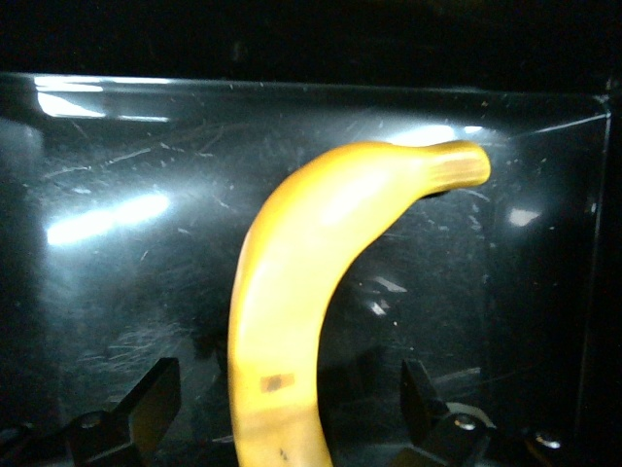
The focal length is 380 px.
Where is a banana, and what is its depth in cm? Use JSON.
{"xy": [322, 243], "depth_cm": 12.6}
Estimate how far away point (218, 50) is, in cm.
13.2
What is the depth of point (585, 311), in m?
0.170
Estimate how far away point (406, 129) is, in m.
0.159
